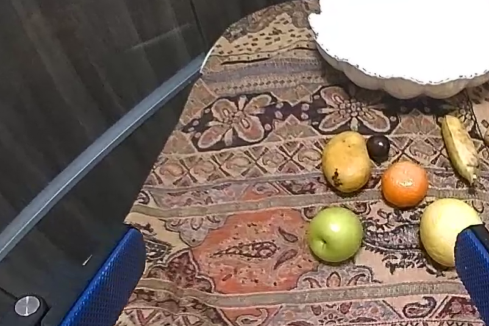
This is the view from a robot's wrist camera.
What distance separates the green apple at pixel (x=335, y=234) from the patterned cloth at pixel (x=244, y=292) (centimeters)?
10.1 cm or so.

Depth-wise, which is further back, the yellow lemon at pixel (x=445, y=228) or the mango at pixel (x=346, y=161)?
The mango, it's more distant.

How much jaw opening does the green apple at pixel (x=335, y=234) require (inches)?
The green apple at pixel (x=335, y=234): about 1.9 in.

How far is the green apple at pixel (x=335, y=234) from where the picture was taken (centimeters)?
Approximately 30.1 cm.

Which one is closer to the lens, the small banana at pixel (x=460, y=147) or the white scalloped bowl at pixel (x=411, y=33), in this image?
I'd say the small banana.

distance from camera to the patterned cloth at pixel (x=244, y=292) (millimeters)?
It's roughly 311 mm from the lens.

